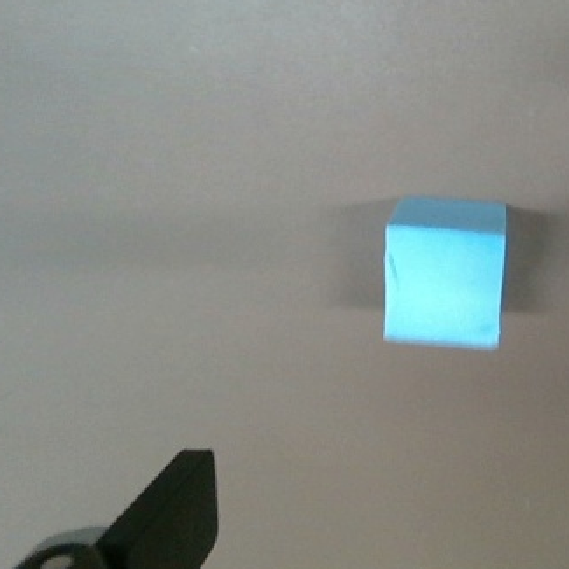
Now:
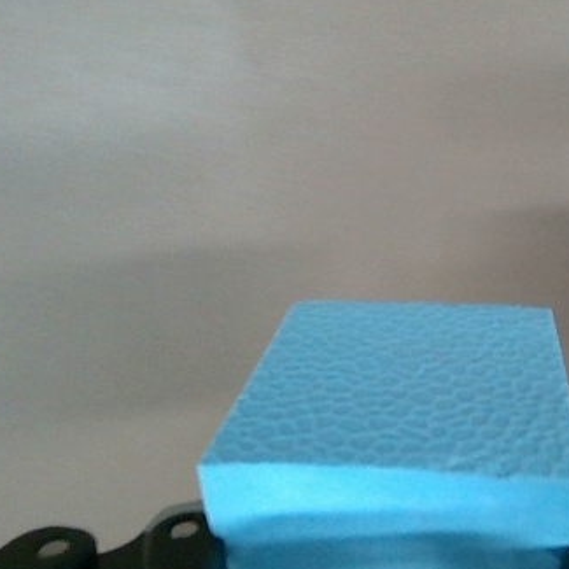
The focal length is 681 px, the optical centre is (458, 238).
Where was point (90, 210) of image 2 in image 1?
[463, 149]
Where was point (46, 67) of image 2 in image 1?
[452, 35]
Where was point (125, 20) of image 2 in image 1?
[520, 4]
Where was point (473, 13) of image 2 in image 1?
out of view
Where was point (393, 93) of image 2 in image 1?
out of view
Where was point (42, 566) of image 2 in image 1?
on the gripper
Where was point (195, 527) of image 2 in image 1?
on the gripper
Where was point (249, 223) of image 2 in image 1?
out of view
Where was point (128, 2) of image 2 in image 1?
out of view
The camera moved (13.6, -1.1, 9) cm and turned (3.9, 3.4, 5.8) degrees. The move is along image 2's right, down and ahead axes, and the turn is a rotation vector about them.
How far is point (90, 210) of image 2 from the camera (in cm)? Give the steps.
In image 1: (463, 149)
Lens distortion: small
With the camera's turn undone = (463, 149) rotated by (-3.9, -3.4, -5.8) degrees = (416, 198)
Disparity in x = 416 - 90 = 326 px
Pixels from centre = 416 - 458 = -42 px
Depth = (focal length × move right - pixels from centre × move ahead) / disparity = (681 × 13.6 - (-42) × 9) / 326 = (9261.6 - (-378)) / 326 = 9639.6 / 326 = 29.6 cm
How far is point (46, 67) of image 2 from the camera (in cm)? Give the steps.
In image 1: (452, 35)
Lens distortion: small
With the camera's turn undone = (452, 35) rotated by (-3.9, -3.4, -5.8) degrees = (394, 88)
Disparity in x = 394 - 46 = 348 px
Pixels from centre = 394 - 458 = -64 px
Depth = (focal length × move right - pixels from centre × move ahead) / disparity = (681 × 13.6 - (-64) × 9) / 348 = (9261.6 - (-576)) / 348 = 9837.6 / 348 = 28.3 cm
